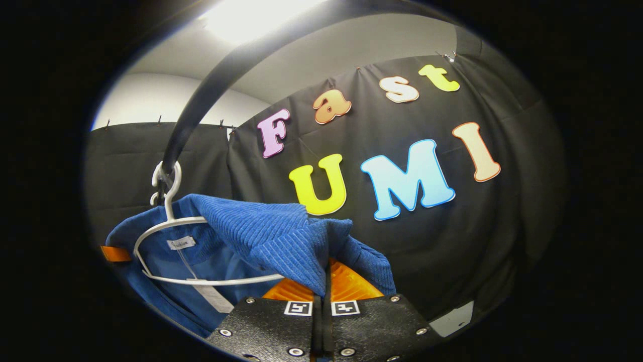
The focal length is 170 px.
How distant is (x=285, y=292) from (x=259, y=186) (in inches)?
41.80

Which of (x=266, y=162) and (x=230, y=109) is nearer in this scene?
(x=266, y=162)

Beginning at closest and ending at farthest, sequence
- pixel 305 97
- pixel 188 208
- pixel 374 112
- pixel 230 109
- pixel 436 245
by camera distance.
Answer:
pixel 188 208, pixel 436 245, pixel 374 112, pixel 305 97, pixel 230 109

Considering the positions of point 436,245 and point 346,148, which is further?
point 346,148

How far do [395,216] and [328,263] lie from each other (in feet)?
1.904

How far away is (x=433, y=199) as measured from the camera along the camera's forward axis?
21.43 inches

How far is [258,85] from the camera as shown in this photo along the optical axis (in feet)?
7.196

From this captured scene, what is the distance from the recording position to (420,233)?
55.7cm

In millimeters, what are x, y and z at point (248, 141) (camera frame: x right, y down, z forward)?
(-588, -396, 1142)

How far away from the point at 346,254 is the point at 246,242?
0.293 ft

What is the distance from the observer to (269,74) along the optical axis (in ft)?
6.384

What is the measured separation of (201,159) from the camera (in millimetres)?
1053

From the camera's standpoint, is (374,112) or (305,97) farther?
(305,97)

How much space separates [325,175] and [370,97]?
1.757 ft

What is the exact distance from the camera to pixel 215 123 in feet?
4.189

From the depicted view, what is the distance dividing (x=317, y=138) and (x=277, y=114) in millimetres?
442

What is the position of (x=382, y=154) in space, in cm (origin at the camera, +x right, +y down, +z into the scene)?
(26.5, -15.2, 66.6)

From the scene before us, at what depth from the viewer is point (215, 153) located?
1.190 m

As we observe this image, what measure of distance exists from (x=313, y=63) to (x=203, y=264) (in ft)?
9.320

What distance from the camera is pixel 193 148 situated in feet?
3.273

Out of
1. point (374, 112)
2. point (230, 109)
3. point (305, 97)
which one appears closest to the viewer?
point (374, 112)

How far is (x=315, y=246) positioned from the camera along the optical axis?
10.7cm

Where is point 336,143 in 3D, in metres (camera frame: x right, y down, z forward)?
(0.070, -0.239, 0.792)
